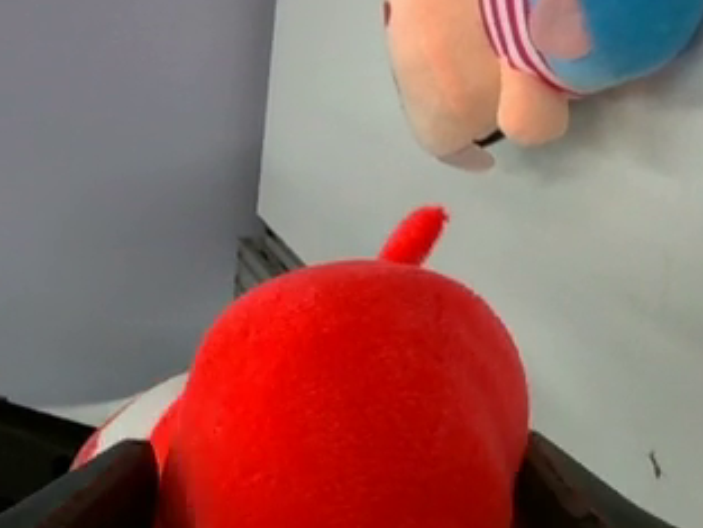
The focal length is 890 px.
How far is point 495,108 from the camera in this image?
0.41m

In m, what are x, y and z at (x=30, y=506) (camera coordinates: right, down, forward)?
(-0.039, 0.030, 0.107)

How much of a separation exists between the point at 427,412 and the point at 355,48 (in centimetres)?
59.7

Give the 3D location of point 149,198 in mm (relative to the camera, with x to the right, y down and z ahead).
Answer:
(-199, -63, 884)

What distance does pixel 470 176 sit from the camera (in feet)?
1.74

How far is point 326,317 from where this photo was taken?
0.385 feet

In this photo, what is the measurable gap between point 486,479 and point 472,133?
329 mm

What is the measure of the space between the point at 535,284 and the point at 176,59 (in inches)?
19.56

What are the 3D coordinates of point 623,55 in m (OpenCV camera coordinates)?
(0.103, -0.079, 0.342)

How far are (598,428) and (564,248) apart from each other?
9.1 cm

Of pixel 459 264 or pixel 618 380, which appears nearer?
pixel 618 380

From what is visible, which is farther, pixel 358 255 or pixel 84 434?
pixel 358 255

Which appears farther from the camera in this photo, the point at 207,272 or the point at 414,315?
the point at 207,272

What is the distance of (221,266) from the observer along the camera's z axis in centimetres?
94.2

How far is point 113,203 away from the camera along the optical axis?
0.87m

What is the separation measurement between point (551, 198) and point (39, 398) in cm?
65.2

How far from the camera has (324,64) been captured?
73.6 cm

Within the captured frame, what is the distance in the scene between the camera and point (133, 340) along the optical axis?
93.6cm

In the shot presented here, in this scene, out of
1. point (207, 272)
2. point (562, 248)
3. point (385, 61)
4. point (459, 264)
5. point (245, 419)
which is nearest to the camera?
point (245, 419)

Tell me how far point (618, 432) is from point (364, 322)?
32.8 centimetres

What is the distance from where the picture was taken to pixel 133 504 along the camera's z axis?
0.445ft

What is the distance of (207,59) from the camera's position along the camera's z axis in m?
0.85

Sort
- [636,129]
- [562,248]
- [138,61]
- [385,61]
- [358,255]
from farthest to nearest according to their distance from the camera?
1. [138,61]
2. [358,255]
3. [385,61]
4. [562,248]
5. [636,129]
